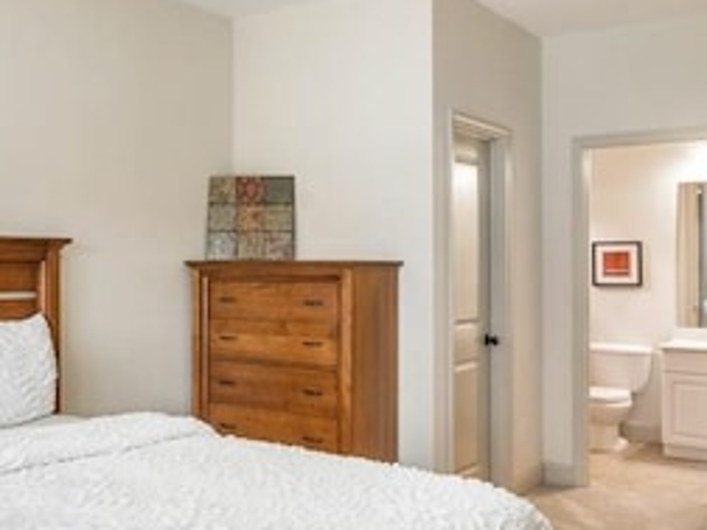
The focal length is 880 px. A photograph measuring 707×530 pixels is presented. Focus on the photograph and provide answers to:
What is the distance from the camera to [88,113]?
388cm

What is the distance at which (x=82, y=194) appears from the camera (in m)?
3.86

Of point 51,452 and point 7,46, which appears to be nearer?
point 51,452

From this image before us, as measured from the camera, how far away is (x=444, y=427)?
14.3 ft

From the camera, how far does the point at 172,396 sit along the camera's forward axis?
4.33 m

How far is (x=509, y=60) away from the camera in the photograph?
17.0 ft

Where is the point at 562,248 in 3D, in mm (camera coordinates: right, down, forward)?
(1175, -96, 5612)

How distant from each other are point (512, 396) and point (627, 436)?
230 centimetres

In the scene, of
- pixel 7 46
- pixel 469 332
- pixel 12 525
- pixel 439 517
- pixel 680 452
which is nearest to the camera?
pixel 12 525

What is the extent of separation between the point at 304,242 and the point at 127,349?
1.11 m

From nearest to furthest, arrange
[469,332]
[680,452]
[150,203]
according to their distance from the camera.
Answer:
[150,203] → [469,332] → [680,452]

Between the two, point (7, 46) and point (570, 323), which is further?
point (570, 323)

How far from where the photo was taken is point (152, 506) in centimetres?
214

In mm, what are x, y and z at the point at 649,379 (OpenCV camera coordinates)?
(2063, 844, 7026)

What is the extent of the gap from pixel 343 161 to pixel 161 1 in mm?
1212

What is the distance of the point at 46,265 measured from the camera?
11.6 feet

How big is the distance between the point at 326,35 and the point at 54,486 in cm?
297

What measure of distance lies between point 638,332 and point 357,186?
3.46 m

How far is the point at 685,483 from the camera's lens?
230 inches

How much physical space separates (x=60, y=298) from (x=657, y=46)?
3619mm

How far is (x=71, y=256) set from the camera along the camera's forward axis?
12.5ft

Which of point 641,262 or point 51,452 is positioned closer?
point 51,452

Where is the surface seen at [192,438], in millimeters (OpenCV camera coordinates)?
(-562, 603, 2979)
